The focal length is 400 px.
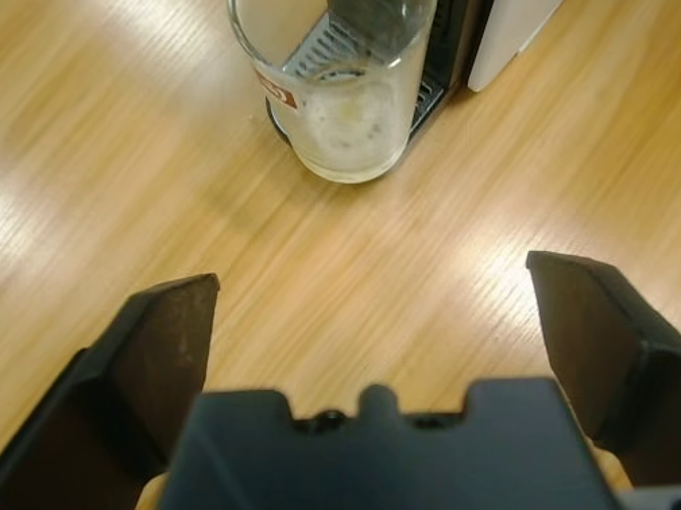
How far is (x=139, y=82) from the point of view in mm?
275

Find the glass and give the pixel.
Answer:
[332, 61]

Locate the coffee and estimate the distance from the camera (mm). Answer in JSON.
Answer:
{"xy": [340, 124], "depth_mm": 176}

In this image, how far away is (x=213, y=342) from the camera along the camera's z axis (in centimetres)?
23.1

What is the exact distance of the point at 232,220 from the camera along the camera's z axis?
0.248 m

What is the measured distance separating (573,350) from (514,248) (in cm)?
15.0

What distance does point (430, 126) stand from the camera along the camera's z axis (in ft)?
0.788

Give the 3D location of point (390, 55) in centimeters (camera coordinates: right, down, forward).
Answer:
(2.8, -10.8, 23.3)

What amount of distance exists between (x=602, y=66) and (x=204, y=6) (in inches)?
10.07

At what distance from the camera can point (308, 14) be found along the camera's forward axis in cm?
22.6

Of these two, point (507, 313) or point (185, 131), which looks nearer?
point (507, 313)

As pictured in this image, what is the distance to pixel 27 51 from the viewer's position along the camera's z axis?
0.287 metres

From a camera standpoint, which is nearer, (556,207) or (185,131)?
(556,207)

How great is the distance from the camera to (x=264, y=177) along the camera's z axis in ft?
0.830

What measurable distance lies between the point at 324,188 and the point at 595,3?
0.698ft

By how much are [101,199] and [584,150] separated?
29.3 centimetres

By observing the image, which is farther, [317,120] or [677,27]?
[677,27]

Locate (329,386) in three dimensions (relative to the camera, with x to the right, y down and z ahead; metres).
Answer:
(-0.006, 0.074, 0.219)

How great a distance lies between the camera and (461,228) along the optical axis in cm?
23.5
